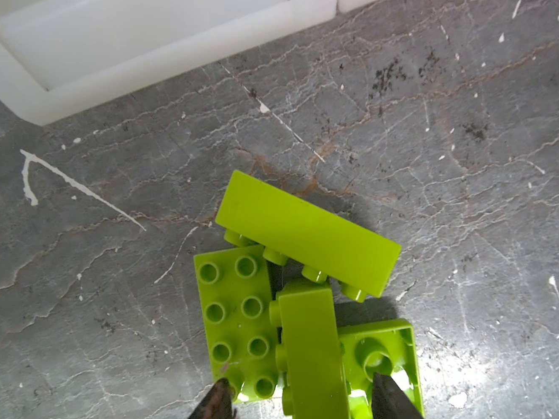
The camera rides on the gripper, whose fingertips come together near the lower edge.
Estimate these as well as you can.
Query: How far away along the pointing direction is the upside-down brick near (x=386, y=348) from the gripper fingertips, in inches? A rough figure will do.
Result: 1 in
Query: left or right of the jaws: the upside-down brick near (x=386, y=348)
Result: right
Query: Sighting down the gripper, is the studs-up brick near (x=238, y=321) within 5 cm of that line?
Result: yes
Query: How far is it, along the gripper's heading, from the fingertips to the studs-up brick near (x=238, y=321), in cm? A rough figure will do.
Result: 3 cm
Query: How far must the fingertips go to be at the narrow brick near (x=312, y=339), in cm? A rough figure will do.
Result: 2 cm
